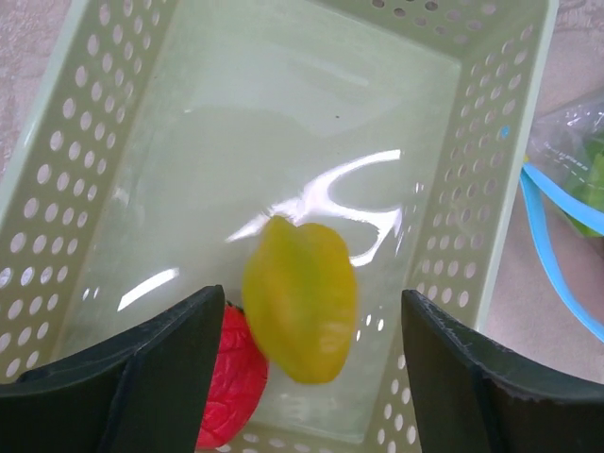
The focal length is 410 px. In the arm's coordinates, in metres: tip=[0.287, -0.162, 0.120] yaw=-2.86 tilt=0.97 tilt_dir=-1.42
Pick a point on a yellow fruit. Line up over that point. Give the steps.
Yellow fruit: at (299, 297)
Going straight down, the gripper lands at: (306, 293)
Gap right in the picture ≈ -0.002 m
Gap up in the picture ≈ -0.001 m
Picture right, in the arm's axes = (cos(yaw), sin(yaw)) = (cos(-2.86), sin(-2.86)) = (-0.961, -0.278)
Picture up, in the arm's axes = (-sin(yaw), cos(yaw)) = (0.278, -0.961)
Move = gap right × picture right + gap up × picture up = -0.002 × (-0.961, -0.278) + (-0.001) × (0.278, -0.961) = (0.002, 0.002) m
Target = tip + move = (0.287, -0.162) + (0.002, 0.002) = (0.289, -0.160) m
Distance to move = √(0.002² + 0.002²) = 0.003 m
Lined up already (within 0.02 m)? 0.003 < 0.02, so yes
